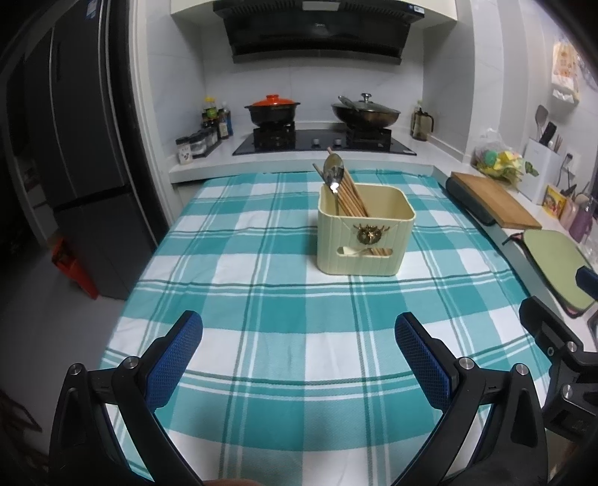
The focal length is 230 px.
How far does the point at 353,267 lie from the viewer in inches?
15.45

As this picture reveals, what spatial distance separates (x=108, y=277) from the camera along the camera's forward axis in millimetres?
1084

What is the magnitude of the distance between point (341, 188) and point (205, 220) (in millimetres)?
358

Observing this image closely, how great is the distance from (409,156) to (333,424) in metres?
0.897

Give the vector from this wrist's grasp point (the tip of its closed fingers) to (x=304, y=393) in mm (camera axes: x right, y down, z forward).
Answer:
(9, 149, 120)

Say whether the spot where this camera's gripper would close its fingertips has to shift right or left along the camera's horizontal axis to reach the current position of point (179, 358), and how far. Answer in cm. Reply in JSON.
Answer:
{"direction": "left", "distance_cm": 4.9}

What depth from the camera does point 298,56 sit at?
898 millimetres

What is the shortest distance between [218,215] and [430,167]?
757mm

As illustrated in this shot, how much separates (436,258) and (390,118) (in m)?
0.693

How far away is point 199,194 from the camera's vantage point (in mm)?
690

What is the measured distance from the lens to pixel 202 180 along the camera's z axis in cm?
78.9

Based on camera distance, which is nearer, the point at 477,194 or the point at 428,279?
the point at 428,279

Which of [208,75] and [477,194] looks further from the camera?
[208,75]

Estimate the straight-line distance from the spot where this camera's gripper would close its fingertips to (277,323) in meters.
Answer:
0.222

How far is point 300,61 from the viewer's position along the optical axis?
92.7 cm

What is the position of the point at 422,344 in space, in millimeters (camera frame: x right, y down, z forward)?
(49, 37, 74)

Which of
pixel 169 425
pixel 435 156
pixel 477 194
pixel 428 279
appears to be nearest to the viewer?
pixel 169 425

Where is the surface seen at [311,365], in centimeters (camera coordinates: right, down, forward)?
(1.9, 15.7, 28.1)

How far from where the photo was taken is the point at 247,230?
52.2 centimetres

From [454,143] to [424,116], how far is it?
0.261 m

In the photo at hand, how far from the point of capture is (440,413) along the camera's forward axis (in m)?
0.199

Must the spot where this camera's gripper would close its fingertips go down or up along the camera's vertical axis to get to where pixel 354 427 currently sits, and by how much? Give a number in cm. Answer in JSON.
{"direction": "down", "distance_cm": 18.0}

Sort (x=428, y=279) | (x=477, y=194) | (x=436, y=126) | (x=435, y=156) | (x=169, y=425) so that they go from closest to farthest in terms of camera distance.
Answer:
1. (x=169, y=425)
2. (x=428, y=279)
3. (x=477, y=194)
4. (x=435, y=156)
5. (x=436, y=126)

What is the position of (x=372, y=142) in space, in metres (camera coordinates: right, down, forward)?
(0.327, -0.457, 0.894)

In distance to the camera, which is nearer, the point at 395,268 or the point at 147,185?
the point at 395,268

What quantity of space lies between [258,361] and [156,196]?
750mm

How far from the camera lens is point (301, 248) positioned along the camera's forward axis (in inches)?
18.41
